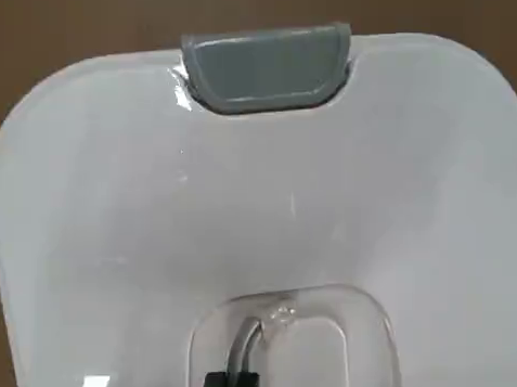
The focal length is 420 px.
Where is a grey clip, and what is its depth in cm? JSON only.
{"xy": [246, 73], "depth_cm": 15.7}
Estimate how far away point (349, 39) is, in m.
0.157
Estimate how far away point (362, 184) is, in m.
0.173
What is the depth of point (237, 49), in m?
0.155
